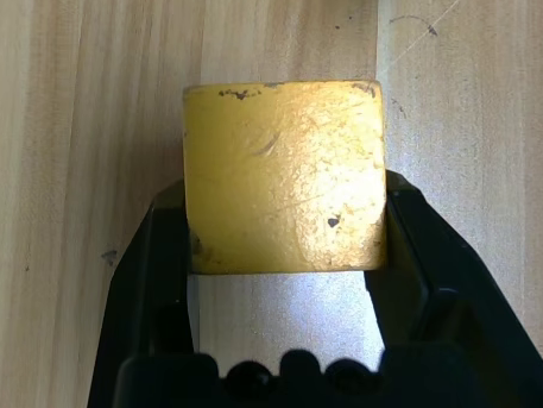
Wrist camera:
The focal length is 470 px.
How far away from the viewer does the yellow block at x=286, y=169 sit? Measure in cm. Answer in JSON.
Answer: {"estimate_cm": 10}
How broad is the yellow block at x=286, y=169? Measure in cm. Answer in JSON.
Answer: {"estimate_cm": 4}
